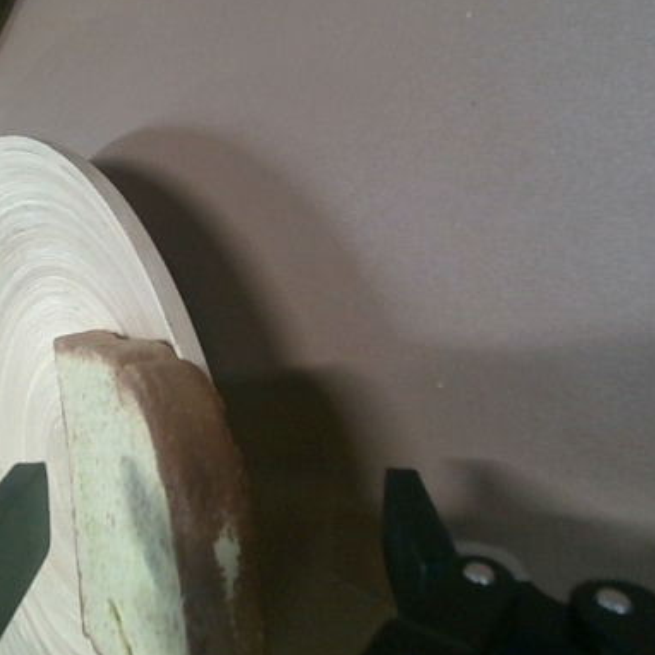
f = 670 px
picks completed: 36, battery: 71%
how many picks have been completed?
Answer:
36 picks have been completed.
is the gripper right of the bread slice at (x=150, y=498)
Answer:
yes
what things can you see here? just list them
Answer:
bread slice, round plate, gripper fingers, plain surface
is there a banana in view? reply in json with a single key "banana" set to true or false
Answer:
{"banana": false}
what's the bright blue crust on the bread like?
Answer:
the crust is brown, not blue
